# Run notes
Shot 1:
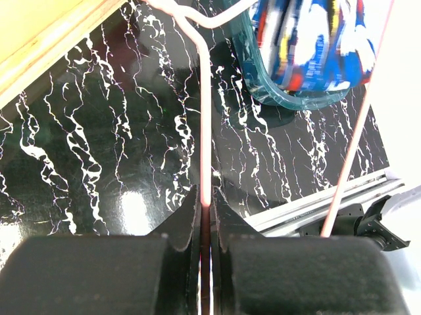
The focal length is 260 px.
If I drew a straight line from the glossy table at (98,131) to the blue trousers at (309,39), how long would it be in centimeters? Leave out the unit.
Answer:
35.8
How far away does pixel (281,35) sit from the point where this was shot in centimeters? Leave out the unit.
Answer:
42.2
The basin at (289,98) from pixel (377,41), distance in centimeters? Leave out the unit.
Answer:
16.2
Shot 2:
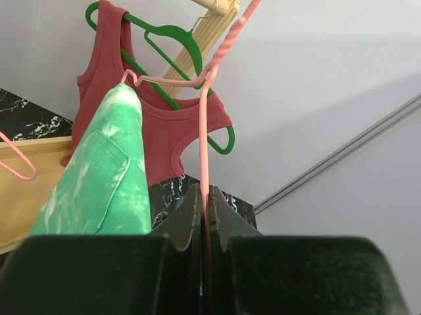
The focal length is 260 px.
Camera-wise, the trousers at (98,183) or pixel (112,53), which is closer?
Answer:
trousers at (98,183)
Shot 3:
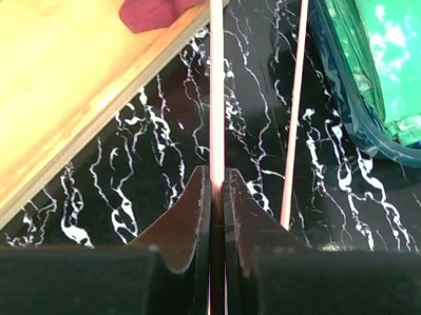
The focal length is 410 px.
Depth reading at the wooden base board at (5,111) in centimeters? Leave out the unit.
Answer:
49.6
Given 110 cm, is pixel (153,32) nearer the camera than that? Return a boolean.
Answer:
true
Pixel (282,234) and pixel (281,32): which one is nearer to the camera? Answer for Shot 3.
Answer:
pixel (282,234)
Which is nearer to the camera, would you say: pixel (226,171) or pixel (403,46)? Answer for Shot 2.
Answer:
pixel (403,46)
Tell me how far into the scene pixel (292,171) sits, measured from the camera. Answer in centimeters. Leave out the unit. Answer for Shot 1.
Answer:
53.4
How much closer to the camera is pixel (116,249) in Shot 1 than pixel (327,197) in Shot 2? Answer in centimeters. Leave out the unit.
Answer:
87.1
